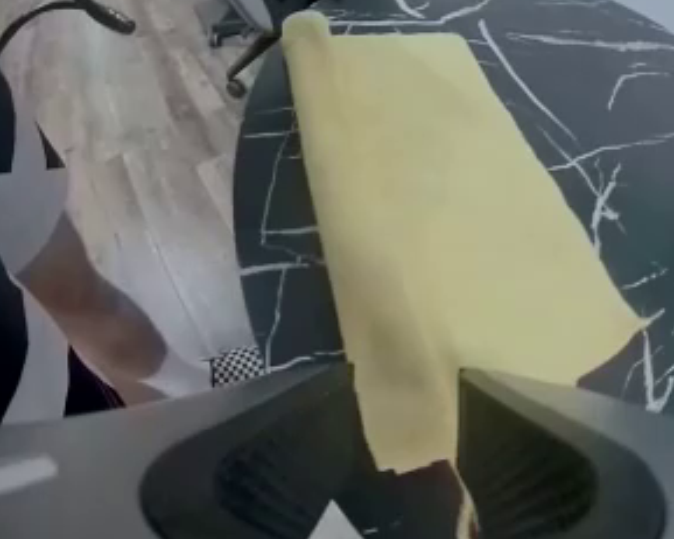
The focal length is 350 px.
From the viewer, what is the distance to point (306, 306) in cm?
15.8

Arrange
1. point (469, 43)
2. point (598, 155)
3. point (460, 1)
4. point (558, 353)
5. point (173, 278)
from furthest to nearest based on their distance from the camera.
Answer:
point (173, 278), point (460, 1), point (469, 43), point (598, 155), point (558, 353)

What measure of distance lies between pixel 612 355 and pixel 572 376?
28 millimetres

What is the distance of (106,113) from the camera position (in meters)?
1.17

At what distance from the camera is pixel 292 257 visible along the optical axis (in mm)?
167

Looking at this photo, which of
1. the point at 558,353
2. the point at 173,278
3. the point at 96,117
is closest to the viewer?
the point at 558,353

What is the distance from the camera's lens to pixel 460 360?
0.497 ft

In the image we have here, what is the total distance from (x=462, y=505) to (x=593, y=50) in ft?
1.42

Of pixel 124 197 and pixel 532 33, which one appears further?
pixel 124 197

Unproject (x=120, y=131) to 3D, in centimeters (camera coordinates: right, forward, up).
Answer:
(-79.3, 113.6, 45.0)

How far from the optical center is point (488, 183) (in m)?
0.19

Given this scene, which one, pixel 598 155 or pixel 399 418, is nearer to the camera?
pixel 399 418

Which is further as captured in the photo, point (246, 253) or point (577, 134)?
point (577, 134)

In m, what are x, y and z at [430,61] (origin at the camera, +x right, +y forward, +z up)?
(0.069, 0.235, 0.161)

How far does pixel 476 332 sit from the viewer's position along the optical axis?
0.15 m

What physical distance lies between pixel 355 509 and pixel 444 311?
89 millimetres

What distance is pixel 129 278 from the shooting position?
926mm

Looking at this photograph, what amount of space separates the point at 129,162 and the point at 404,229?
1206 mm

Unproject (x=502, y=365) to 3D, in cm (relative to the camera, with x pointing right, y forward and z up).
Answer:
(7.1, 14.6, -4.5)

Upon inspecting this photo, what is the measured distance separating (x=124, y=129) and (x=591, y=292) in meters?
1.42

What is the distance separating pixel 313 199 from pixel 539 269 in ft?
0.41

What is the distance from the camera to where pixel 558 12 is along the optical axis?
12.05 inches

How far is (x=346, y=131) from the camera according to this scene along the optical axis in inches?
7.73
